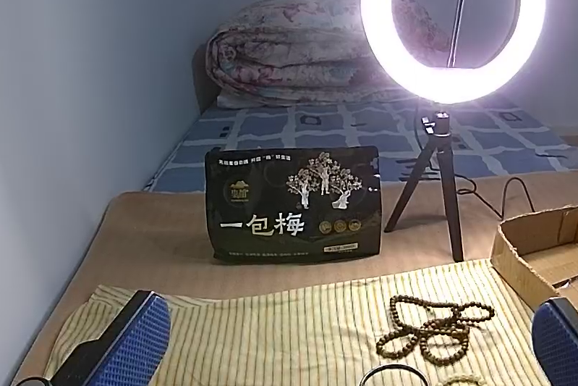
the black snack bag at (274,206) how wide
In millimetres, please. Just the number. 152
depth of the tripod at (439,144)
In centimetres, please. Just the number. 59.3
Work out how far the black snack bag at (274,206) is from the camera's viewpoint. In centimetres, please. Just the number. 58.4
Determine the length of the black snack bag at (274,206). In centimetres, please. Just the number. 23.4
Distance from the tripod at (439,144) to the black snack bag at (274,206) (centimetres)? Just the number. 23.5
